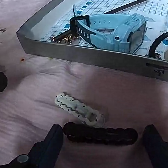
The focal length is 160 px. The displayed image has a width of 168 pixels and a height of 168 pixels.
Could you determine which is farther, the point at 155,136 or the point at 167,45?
the point at 167,45

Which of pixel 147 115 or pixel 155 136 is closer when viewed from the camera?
pixel 155 136

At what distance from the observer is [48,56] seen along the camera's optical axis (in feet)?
0.62

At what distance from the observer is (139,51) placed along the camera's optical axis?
161 mm

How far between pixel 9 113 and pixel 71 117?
0.212ft

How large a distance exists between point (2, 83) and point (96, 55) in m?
0.09

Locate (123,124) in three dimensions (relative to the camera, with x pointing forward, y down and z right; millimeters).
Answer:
(114, 30, 29)

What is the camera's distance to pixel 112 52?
0.436 feet

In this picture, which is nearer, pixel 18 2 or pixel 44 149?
pixel 44 149

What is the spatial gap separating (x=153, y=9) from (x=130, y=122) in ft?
0.64

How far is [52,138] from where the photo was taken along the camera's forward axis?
9.6 centimetres

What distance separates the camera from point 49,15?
0.24 m

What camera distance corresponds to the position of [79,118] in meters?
0.13

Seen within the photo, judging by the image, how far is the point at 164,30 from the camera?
0.18 metres

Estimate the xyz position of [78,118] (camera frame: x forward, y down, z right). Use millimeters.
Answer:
(129, 28, -5)

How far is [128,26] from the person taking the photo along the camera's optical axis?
0.419ft

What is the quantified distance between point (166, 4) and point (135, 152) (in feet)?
0.83
